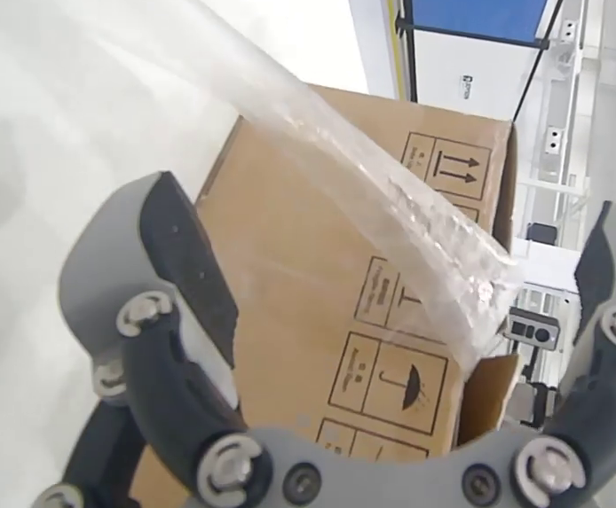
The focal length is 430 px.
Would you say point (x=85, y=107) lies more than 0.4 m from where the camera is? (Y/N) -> N
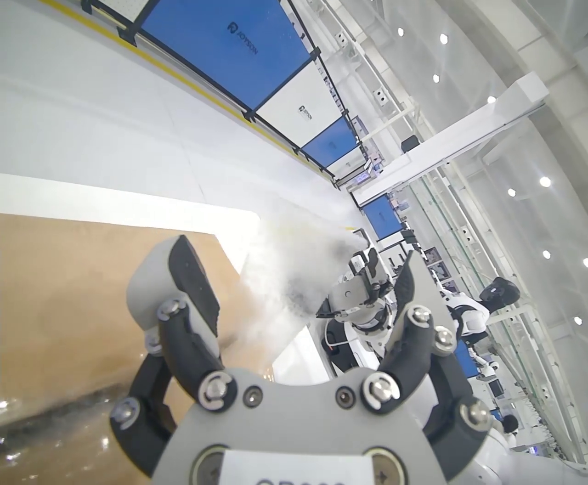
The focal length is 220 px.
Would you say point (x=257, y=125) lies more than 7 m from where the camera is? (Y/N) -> N
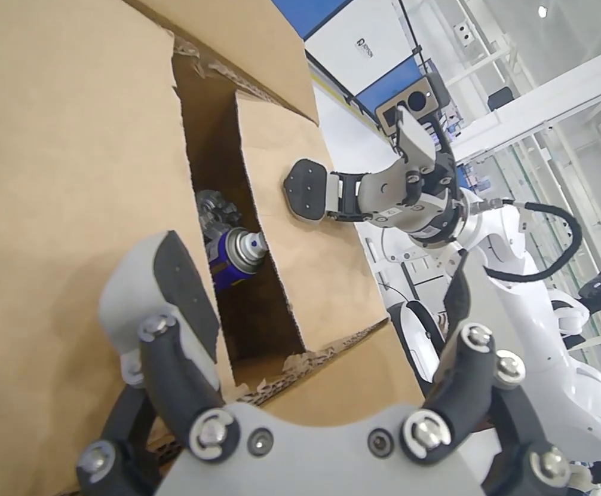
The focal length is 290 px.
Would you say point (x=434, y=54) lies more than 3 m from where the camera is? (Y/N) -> Y
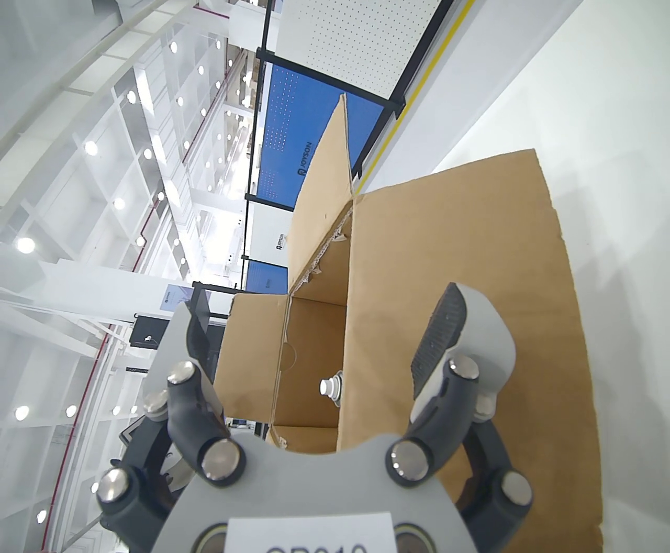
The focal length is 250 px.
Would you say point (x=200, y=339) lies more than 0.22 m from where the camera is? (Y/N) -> N
